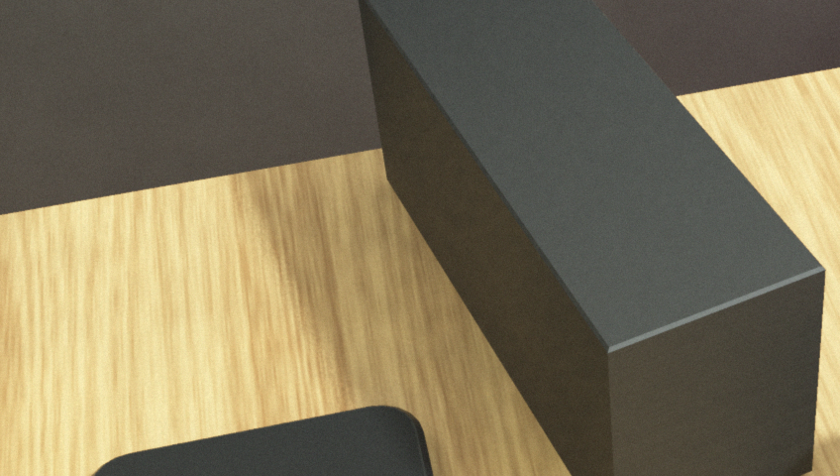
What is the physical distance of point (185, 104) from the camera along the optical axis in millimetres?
658

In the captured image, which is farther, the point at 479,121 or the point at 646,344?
the point at 479,121

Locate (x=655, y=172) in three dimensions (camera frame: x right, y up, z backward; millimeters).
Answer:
(48, 13, -359)

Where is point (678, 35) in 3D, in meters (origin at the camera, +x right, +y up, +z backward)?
(0.097, 0.076, -0.669)

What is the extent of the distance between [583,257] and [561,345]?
21 mm

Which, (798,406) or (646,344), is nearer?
(646,344)

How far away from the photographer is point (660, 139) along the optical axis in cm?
36.6

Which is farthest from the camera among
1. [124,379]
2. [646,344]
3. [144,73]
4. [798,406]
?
[144,73]

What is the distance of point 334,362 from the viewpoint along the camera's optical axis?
0.41 meters

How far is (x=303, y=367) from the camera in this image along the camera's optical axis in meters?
0.41

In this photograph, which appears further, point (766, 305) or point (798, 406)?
point (798, 406)

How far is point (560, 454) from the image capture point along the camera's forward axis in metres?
0.39

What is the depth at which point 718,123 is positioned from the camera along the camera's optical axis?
462mm

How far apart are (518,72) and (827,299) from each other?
0.302ft

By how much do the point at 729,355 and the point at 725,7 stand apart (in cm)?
34.5

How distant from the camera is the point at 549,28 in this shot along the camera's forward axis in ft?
1.30

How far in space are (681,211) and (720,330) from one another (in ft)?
0.09

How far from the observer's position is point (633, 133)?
368 mm

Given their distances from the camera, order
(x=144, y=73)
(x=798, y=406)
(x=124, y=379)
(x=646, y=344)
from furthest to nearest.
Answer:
(x=144, y=73) > (x=124, y=379) > (x=798, y=406) > (x=646, y=344)

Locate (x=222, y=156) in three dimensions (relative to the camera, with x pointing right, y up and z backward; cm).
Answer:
(-7.5, 3.1, -67.7)

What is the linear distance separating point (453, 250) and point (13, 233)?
0.12 meters

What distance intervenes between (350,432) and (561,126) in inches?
3.19

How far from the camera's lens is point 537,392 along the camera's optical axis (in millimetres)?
385
